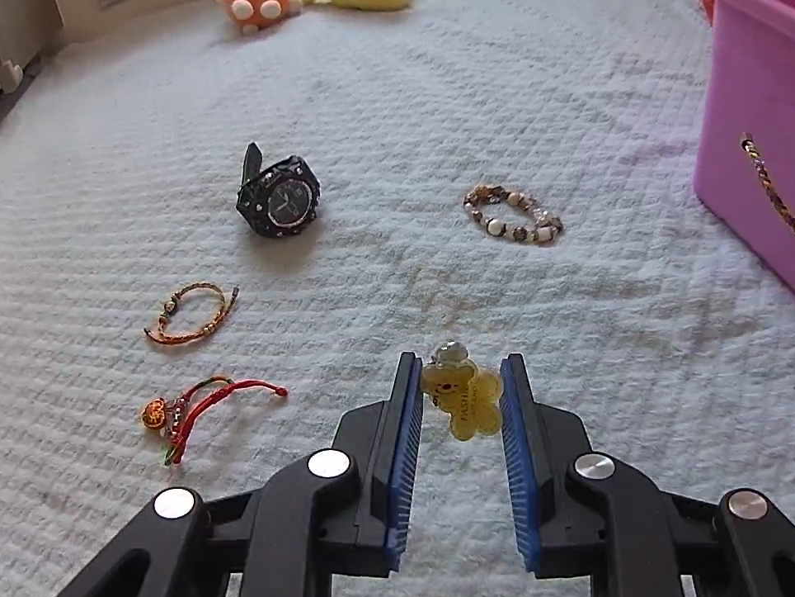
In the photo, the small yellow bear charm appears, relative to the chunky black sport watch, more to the right.
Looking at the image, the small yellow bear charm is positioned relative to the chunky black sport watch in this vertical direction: down.
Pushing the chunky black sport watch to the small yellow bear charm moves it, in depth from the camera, closer
